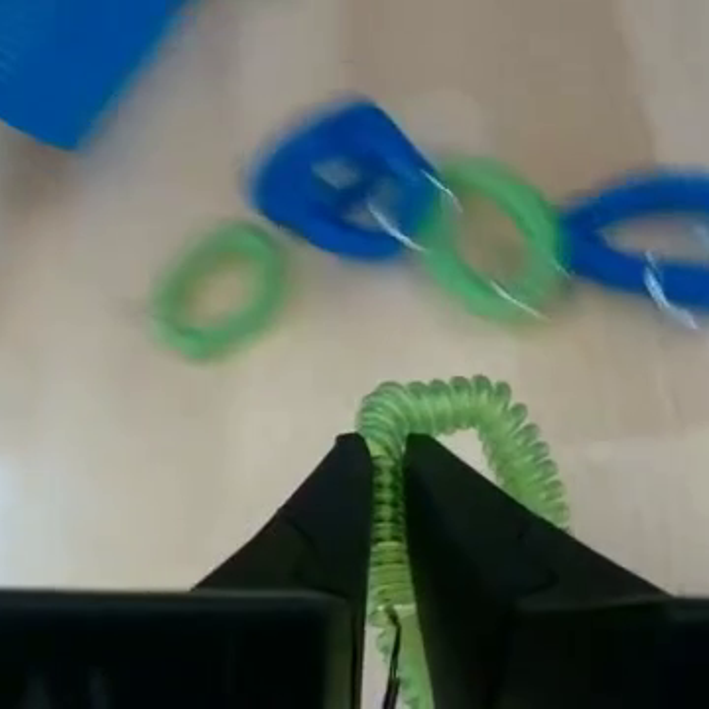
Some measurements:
Input: Is the separate green keychain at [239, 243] less or more of a hazard to an arm working on the left side of the view than to one on the right?
Output: more
Input: Does the separate green keychain come before or after the image centre in a right-to-left scan?
Output: after
